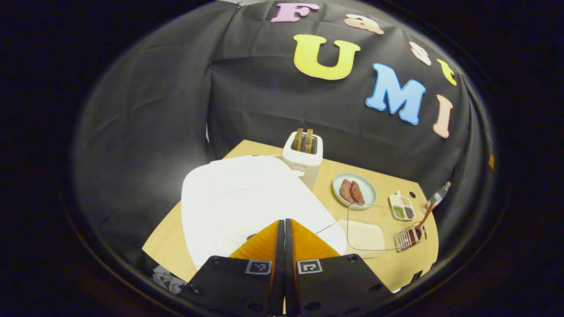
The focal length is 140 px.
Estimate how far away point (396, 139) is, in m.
0.57
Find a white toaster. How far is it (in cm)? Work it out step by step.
Pixel: (304, 162)
Opposite edges: (282, 152), (320, 164)
Size in pixels = sqrt((320 - 282)^2 + (164 - 152)^2) = 40 px
True size ≈ 12.9 cm
Distance = focal length * true size / size in pixels = 140 * 12.9 / 40 = 45.1 cm
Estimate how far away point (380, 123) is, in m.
0.58
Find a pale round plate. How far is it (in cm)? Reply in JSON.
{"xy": [367, 188], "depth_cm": 55.8}
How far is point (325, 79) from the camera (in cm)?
56.8
